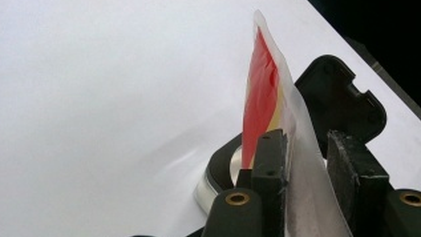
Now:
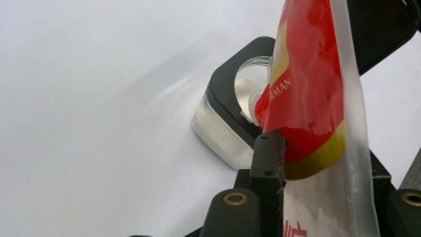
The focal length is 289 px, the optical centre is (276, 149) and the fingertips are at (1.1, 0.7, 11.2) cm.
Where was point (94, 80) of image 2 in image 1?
[114, 151]
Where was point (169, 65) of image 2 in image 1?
[179, 140]
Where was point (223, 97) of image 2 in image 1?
[219, 176]
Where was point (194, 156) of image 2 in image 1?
[195, 222]
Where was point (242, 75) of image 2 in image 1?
[236, 155]
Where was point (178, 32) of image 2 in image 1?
[191, 112]
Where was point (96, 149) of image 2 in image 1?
[107, 213]
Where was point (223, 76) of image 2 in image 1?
[221, 157]
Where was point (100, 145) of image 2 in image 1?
[111, 209]
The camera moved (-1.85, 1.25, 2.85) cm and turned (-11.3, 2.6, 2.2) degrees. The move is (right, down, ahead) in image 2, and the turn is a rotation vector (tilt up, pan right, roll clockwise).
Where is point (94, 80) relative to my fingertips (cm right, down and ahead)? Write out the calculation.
In image 1: (114, 151)
Lens distortion: small, but the parallax is too slight for a reliable depth
Estimated depth ≈ 23.2 cm
Right of the camera = (x - centre x) × depth / focal length = (94 - 276) × 23.2 / 289 = -14.6 cm
Down from the camera = (y - centre y) × depth / focal length = (80 - 149) × 23.2 / 289 = -5.5 cm
Offset = (right, down, depth) - fingertips = (-14.6, -5.5, 23.2) - (1.1, 0.7, 11.2) = (-15.7, -6.2, 12.0) cm
Would the fingertips close on that exact spot? no
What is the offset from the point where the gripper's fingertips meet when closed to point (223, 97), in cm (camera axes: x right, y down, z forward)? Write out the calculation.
In image 1: (219, 176)
Lens distortion: small
Corrected for the turn = (219, 176) rotated by (11.3, -2.6, -2.2) degrees = (205, 121)
Parallax in y = 121 - 97 = 24 px
Pixels from centre = 121 - 149 = -28 px
Depth = (focal length × move down - pixels from centre × move ahead) / parallax = (289 × 1.25 - (-28) × 2.85) / 24 = (361.25 - (-79.8)) / 24 = 441.05 / 24 = 18.4 cm
Right of the camera = (x - centre x) × depth / focal length = (223 - 276) × 18.4 / 289 = -3.4 cm
Down from the camera = (y - centre y) × depth / focal length = (97 - 149) × 18.4 / 289 = -3.3 cm
Offset = (right, down, depth) - fingertips = (-3.4, -3.3, 18.4) - (1.1, 0.7, 11.2) = (-4.5, -4.0, 7.2) cm
Would the fingertips close on that exact spot? no
